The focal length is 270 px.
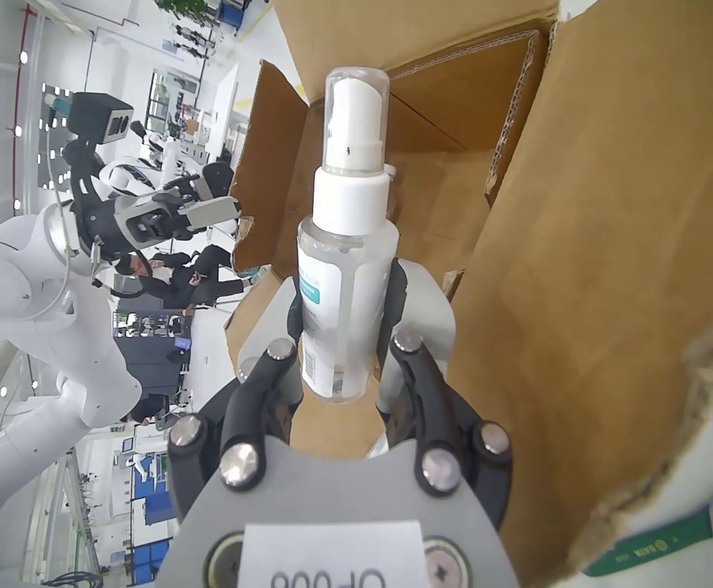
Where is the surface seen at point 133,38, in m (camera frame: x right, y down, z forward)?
(-3.945, -4.499, 4.375)

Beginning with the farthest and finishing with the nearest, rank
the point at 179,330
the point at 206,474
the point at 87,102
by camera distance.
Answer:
1. the point at 179,330
2. the point at 87,102
3. the point at 206,474

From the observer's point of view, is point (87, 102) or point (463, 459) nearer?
point (463, 459)

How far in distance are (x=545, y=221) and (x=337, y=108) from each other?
0.099 metres

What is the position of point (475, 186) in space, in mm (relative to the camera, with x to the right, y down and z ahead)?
(144, -110, 295)

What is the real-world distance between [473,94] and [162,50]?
710.1 cm

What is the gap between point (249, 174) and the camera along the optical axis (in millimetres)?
248

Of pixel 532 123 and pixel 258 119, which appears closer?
pixel 532 123

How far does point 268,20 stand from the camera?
3.312 meters

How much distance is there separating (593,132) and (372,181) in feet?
0.326

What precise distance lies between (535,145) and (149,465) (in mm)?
6327

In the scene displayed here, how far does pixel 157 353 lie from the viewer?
13.577 feet

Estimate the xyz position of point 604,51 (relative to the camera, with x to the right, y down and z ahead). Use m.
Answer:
(0.110, -0.099, 0.098)

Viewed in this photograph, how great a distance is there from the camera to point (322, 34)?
0.228m

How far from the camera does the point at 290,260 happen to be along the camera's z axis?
304 millimetres

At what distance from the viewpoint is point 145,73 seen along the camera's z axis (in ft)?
15.466

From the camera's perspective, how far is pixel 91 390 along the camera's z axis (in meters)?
0.372

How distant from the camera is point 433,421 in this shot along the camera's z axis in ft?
0.215

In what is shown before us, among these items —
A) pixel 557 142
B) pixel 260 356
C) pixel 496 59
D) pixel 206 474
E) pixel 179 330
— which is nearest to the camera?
pixel 206 474

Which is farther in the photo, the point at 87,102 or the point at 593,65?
the point at 87,102

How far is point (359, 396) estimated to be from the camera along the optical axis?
0.129m

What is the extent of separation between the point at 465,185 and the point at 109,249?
1.273ft
